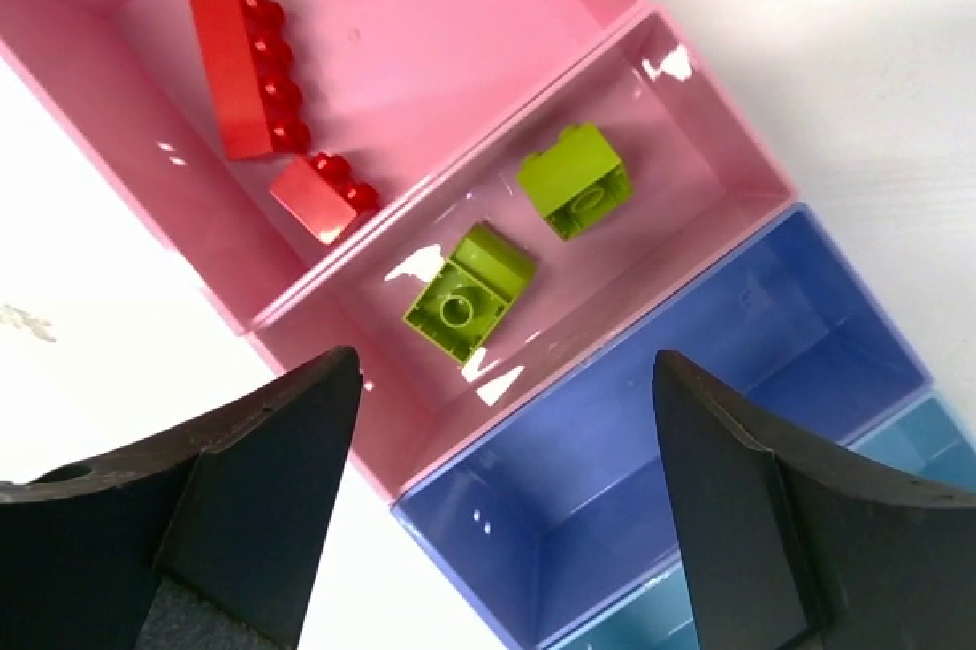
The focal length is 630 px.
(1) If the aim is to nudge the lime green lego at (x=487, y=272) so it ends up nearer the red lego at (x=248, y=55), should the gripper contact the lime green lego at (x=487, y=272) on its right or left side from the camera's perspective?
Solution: right
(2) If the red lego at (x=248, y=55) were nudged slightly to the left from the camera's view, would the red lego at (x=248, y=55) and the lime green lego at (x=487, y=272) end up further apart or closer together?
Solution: further apart
